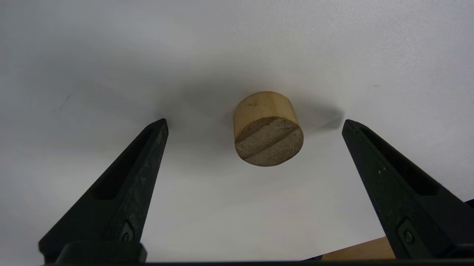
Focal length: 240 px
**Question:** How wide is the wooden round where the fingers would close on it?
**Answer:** around 29 millimetres

